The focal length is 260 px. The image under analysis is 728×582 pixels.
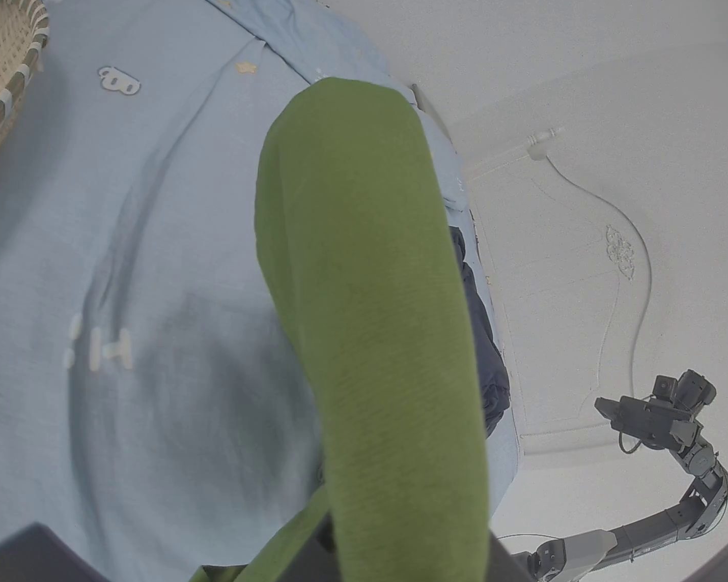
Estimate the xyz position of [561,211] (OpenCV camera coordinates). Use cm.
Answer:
(80.7, -35.3, 89.8)

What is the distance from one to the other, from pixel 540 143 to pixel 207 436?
1.553 metres

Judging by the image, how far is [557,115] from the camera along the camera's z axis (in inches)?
40.27

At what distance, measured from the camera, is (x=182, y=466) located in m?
0.141

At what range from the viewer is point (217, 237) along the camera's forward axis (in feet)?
0.738

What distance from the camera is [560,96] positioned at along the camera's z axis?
1027 mm

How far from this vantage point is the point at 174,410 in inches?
6.07

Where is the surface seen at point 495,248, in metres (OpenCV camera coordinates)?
(0.571, -0.199, 1.067)

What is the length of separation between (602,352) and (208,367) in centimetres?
106.7

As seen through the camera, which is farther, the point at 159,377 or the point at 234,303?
the point at 234,303

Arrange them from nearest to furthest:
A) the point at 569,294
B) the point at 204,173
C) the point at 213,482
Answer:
the point at 213,482 < the point at 204,173 < the point at 569,294

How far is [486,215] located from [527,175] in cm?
28.2

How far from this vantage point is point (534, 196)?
0.999 m

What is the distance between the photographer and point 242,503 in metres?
0.158

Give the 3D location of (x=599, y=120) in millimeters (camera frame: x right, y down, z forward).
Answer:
(1100, -878, 853)

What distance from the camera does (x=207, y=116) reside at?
9.62 inches

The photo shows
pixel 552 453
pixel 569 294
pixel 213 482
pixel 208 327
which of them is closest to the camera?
pixel 213 482

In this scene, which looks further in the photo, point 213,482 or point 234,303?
point 234,303

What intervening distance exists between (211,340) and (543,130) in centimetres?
161.0

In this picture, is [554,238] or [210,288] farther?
[554,238]

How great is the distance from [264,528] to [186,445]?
9.4 cm

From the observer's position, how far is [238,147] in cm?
27.0

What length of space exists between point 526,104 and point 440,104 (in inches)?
20.56
